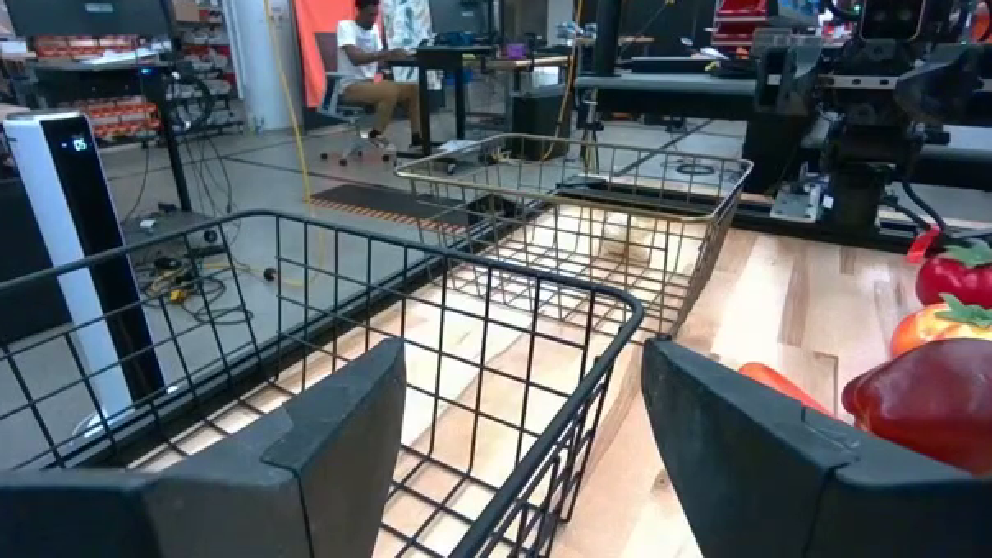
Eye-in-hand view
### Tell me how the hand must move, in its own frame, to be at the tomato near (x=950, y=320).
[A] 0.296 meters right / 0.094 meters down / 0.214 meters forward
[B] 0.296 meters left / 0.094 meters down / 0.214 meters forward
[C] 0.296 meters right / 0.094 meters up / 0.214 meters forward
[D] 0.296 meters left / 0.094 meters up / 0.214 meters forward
A

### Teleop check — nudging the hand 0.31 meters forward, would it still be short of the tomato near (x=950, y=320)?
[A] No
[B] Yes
A

